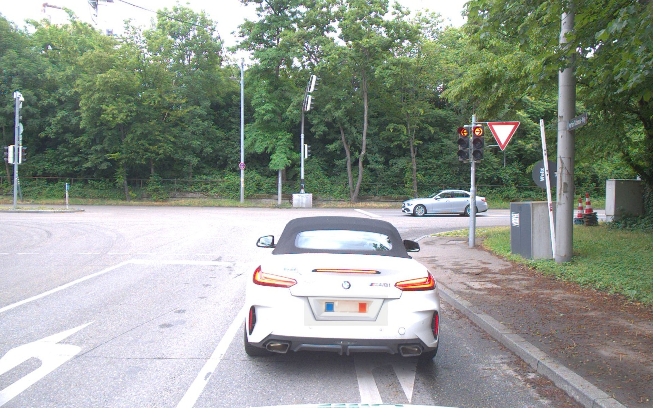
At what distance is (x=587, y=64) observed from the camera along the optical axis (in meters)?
10.6

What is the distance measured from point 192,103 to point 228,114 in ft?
14.2

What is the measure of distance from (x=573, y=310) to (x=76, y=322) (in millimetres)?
6224

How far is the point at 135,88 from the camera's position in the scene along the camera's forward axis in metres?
38.8

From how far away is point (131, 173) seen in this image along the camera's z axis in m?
41.5

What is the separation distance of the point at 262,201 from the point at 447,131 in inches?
692

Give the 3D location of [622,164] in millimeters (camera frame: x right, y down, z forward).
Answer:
(9916, -1167, 18725)

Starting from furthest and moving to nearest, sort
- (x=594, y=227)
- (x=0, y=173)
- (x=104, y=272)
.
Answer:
(x=0, y=173) → (x=594, y=227) → (x=104, y=272)

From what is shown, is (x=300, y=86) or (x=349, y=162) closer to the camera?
(x=349, y=162)

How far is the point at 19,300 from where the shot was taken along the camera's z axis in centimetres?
761

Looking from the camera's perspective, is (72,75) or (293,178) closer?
(72,75)

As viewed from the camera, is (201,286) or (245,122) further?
(245,122)

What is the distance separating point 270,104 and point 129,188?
38.1ft

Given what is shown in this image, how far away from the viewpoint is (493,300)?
788 centimetres

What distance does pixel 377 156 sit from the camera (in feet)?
132

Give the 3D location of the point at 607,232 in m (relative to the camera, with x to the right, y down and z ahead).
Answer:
(7.86, 0.87, 15.65)

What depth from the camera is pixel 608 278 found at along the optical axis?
9.11m

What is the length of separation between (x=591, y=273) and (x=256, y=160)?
115ft

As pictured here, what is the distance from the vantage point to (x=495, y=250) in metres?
14.0

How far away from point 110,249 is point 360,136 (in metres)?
27.7

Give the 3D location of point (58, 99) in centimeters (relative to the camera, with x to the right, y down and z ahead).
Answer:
(-1898, -672, 3817)

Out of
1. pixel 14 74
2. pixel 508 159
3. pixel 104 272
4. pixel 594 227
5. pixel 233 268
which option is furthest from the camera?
pixel 508 159

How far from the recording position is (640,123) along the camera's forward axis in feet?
53.9
